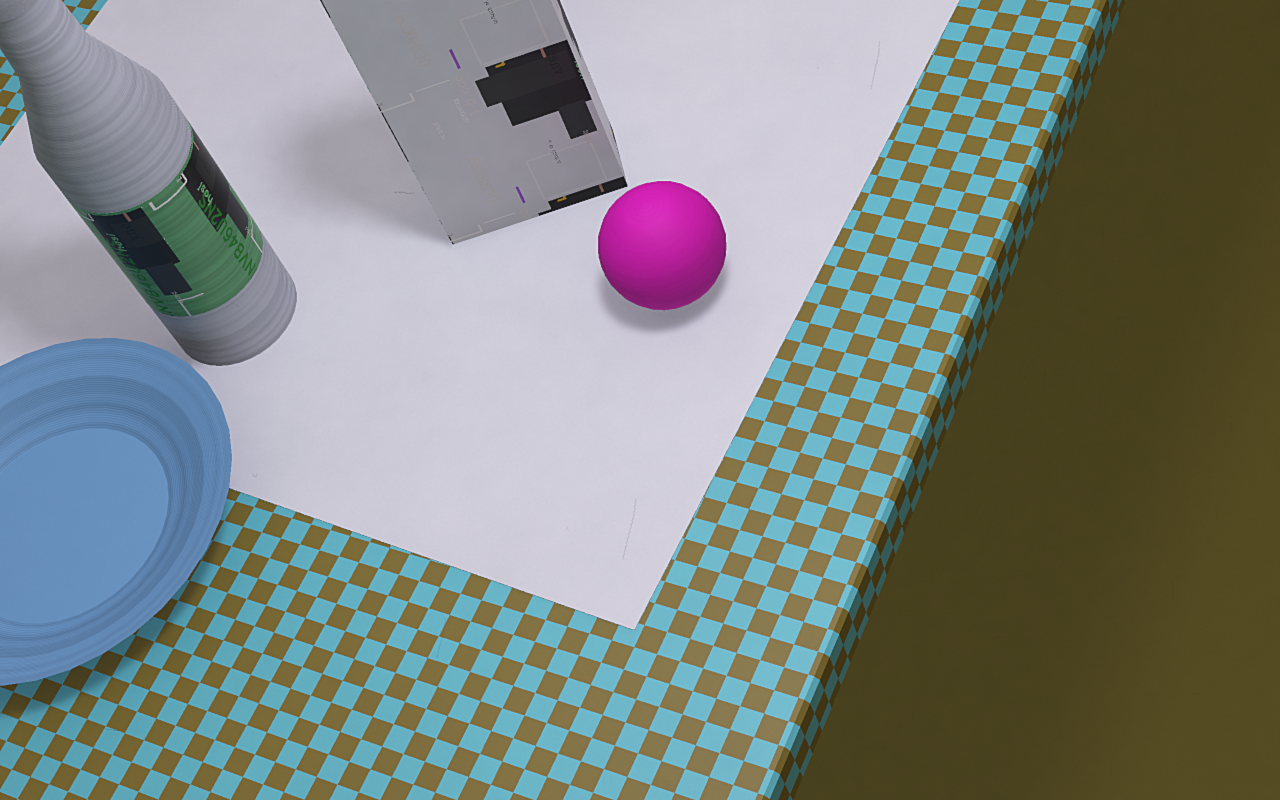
The surface at (1186, 322) or the surface at (224, 290): which one is nearer the camera? -> the surface at (224, 290)
What's the depth of the surface at (155, 479) in this frame? -> about 0.927 meters
If I'm looking through this camera, how far away is the ball near (662, 245)? -> about 0.868 meters
checking depth order, the surface at (1120, 291) or the surface at (348, 78) nearer the camera? -> the surface at (348, 78)
Estimate depth: the surface at (391, 31). -> about 0.851 meters
